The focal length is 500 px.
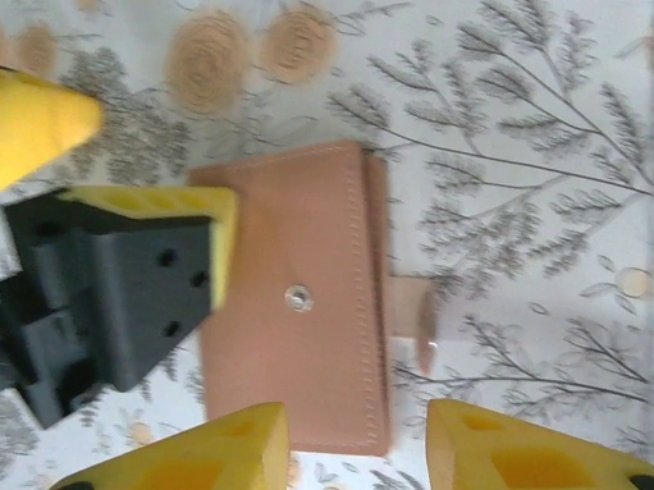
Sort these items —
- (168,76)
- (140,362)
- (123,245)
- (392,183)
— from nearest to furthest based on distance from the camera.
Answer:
1. (123,245)
2. (140,362)
3. (392,183)
4. (168,76)

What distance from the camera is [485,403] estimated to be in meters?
0.162

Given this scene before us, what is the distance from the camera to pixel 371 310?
0.167 m

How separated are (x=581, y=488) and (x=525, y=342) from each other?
0.318 ft

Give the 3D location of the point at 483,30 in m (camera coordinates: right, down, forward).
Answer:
(0.049, -0.068, 0.153)

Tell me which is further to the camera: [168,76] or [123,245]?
[168,76]

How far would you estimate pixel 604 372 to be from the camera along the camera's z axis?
0.145 metres

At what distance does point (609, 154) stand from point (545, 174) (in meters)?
0.018

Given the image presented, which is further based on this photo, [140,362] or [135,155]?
[135,155]

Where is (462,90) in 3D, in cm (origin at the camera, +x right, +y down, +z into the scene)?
(4.4, -5.0, 15.8)

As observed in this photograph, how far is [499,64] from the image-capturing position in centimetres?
15.2

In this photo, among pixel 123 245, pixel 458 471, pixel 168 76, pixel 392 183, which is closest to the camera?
pixel 458 471

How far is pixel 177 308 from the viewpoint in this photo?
5.96 inches

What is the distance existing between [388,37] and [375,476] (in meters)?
0.155

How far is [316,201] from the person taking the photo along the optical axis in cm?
17.2

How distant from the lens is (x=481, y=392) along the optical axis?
0.162 meters

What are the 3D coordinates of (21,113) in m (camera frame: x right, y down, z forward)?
(-0.122, -0.053, 0.203)

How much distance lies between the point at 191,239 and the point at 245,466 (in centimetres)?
8.5

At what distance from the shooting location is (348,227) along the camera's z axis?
16.7 cm

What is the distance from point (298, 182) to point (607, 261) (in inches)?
3.98

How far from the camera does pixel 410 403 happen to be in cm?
17.3

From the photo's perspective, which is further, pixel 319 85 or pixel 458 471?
pixel 319 85

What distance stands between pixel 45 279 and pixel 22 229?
13 millimetres
